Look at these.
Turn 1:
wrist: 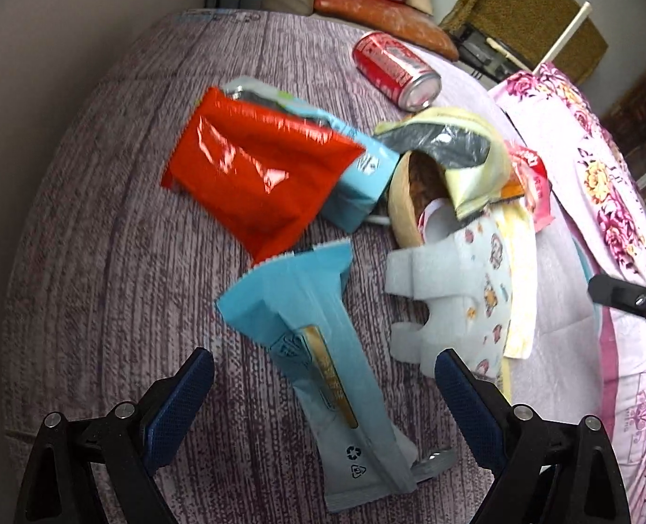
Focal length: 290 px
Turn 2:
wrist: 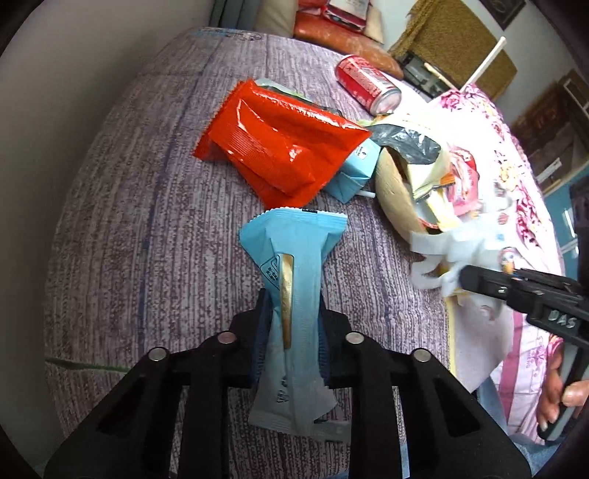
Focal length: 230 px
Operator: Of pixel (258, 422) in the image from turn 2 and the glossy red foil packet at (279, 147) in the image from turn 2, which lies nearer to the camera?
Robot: pixel (258, 422) in the image from turn 2
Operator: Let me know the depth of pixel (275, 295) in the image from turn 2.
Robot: 0.108 metres
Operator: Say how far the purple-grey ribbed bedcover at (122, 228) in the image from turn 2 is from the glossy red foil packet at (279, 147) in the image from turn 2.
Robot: 0.109 metres
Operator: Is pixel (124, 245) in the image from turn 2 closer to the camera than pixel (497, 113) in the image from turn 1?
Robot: yep
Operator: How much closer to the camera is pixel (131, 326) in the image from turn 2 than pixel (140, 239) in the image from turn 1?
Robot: 0.036 metres
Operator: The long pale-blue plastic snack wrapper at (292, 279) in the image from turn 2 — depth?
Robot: 0.101 metres
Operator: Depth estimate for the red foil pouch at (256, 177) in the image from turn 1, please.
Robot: 0.113 metres
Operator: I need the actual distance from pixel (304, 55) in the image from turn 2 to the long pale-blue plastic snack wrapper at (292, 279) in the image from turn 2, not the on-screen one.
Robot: 0.374 metres
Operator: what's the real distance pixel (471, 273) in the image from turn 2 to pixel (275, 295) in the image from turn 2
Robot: 0.135 metres
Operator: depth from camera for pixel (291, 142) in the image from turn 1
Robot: 0.108 metres
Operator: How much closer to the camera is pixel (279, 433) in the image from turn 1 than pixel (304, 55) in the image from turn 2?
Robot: 0.167 metres
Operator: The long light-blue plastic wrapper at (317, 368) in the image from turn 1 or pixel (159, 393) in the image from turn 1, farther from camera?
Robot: the long light-blue plastic wrapper at (317, 368) in the image from turn 1
